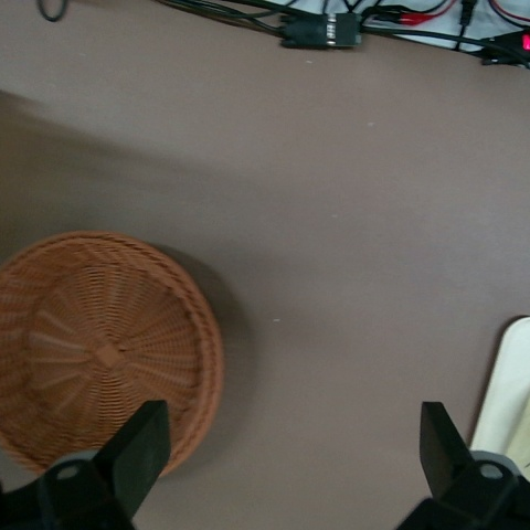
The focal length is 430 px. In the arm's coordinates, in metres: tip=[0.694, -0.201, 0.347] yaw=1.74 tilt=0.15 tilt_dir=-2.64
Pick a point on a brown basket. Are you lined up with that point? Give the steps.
Brown basket: at (89, 353)
Where the gripper would land: (333, 308)
Gap right in the image ≈ -0.294 m
Gap up in the image ≈ -0.050 m
Image right, in the arm's axes = (cos(yaw), sin(yaw)) = (cos(1.74), sin(1.74)) = (-0.168, 0.986)
Image up, in the arm's axes = (-sin(yaw), cos(yaw)) = (-0.986, -0.168)
Move = gap right × image right + gap up × image up = -0.294 × (-0.168, 0.986) + (-0.050) × (-0.986, -0.168) = (0.099, -0.281) m
Goal = tip + move = (0.694, -0.201) + (0.099, -0.281) = (0.793, -0.482) m
Distance to move = √(0.099² + (-0.281)²) = 0.298 m
Lined up (within 0.02 m)? 0.298 ≥ 0.02, so no
